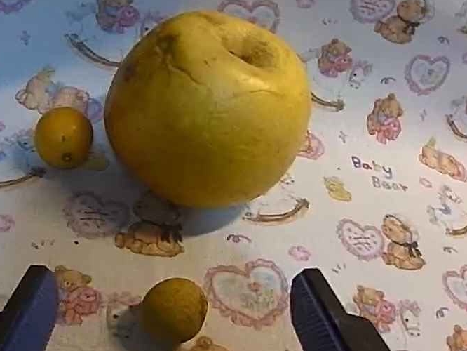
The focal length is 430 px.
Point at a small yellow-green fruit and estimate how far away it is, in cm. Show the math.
Pixel: (174, 308)
Endpoints: (140, 310), (206, 310)
Size in pixels = 206 - 140 = 66 px
True size ~ 2.2 cm
Distance from the camera = focal length * true size / size in pixels = 430 * 2.2 / 66 = 14.3 cm
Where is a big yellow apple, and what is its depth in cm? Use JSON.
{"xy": [209, 106], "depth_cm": 15.5}
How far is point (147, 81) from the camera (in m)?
0.163
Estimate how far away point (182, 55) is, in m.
0.158
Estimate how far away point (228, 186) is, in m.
0.171
